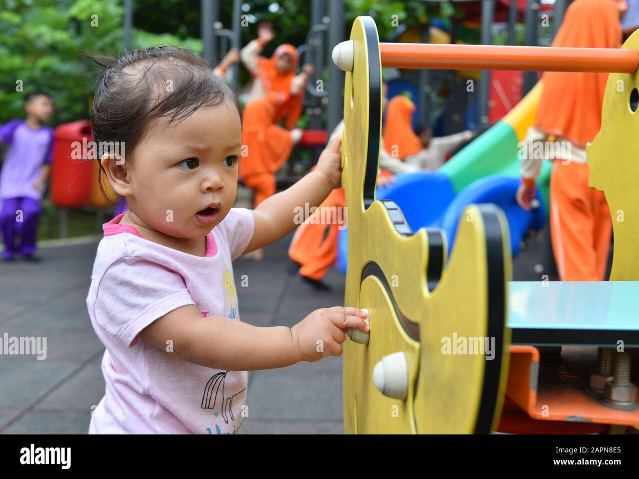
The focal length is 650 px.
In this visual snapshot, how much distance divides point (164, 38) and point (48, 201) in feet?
10.00

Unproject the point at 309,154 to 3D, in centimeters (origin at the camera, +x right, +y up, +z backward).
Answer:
(-19, 161, -1237)

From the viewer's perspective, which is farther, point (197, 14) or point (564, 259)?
point (197, 14)

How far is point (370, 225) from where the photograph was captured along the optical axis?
44.8 inches

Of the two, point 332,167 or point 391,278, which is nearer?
point 391,278

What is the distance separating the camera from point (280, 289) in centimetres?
495

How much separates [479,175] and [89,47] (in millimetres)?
7087

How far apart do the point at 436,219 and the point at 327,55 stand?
11.5ft

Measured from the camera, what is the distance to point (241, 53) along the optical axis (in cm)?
792

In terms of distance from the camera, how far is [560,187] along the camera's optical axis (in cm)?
302

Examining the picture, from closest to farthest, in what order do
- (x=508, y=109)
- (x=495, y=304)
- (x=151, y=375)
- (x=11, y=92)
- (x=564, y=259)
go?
(x=495, y=304), (x=151, y=375), (x=564, y=259), (x=508, y=109), (x=11, y=92)

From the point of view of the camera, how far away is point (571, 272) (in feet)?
9.77

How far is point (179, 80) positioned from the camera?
3.74 ft

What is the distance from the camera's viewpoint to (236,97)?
1.25 m

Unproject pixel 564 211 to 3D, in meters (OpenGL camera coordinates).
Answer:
(1.13, 0.13, -3.01)

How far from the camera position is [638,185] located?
1282 mm

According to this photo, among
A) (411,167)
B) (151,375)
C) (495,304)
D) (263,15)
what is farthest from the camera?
(263,15)

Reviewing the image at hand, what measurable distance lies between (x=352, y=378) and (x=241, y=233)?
0.41m

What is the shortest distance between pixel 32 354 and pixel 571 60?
2.99 meters

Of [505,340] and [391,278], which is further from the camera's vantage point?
[391,278]

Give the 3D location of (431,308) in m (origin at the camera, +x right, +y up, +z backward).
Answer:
(0.13, -0.08, -0.76)

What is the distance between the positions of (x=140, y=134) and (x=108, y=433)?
22.2 inches

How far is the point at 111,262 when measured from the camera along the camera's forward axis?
1.12m
